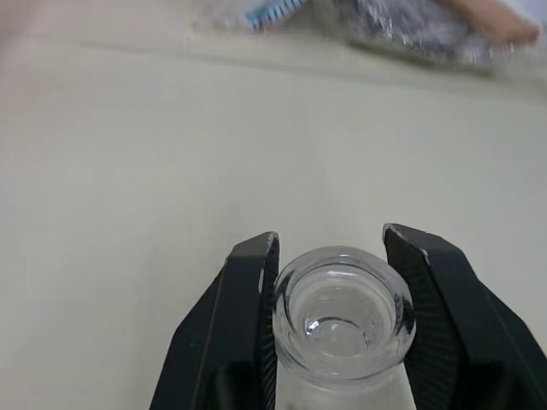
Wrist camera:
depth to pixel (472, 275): 6.8 cm.
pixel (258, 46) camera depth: 27.1 cm.
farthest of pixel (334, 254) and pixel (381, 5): Pixel (381, 5).
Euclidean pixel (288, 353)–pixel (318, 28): 24.4 cm.
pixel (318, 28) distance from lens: 27.0 cm.
